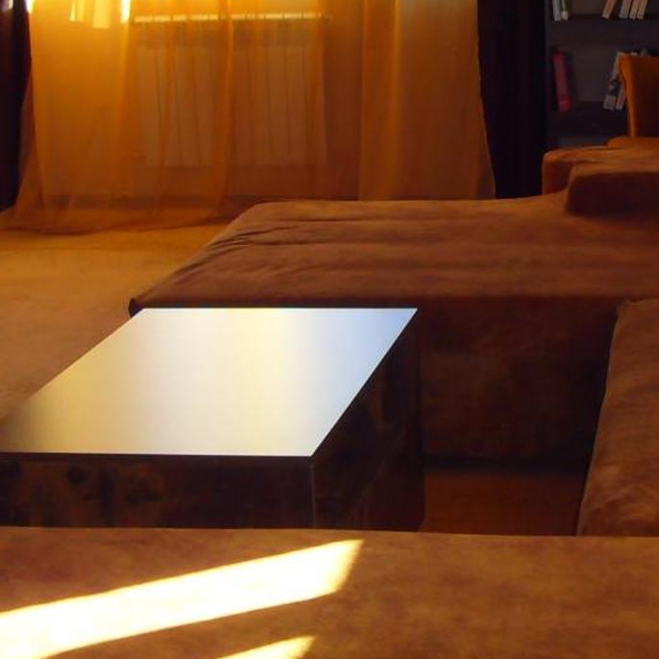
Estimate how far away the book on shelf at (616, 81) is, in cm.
629.7
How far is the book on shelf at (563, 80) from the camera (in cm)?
639.8
